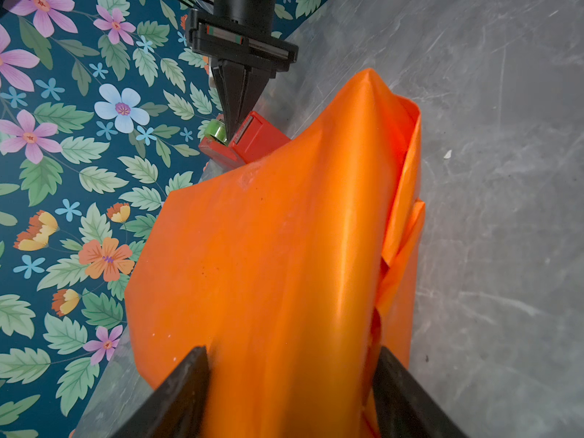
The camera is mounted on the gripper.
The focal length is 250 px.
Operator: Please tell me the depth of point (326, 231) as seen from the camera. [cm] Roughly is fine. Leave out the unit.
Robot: 8
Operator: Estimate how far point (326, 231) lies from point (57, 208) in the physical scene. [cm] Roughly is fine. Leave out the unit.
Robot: 52
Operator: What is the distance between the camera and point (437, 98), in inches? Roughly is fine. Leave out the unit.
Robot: 7
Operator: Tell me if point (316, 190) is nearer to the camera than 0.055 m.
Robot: No.
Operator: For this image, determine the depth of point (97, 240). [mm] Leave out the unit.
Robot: 440
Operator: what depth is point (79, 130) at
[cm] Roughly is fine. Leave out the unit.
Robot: 44
